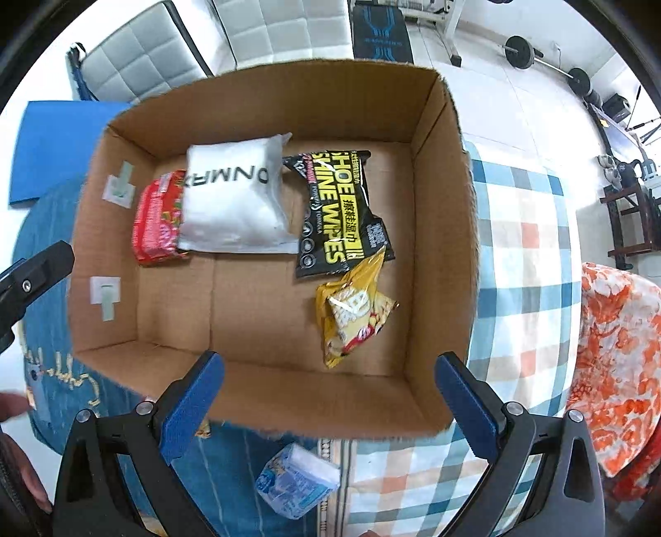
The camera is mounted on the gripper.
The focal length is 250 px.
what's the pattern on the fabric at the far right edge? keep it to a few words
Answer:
orange-red and white blotchy print
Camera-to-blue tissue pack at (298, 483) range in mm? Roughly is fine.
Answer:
234
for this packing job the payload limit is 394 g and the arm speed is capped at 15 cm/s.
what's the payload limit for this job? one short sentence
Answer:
the payload limit is 394 g.
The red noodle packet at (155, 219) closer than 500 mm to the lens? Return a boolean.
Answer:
true
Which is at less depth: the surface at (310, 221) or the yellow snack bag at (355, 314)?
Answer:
yellow snack bag at (355, 314)
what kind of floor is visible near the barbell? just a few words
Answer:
pale, shiny tiled floor
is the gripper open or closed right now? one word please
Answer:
open
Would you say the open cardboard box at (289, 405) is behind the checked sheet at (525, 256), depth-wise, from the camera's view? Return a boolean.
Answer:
false
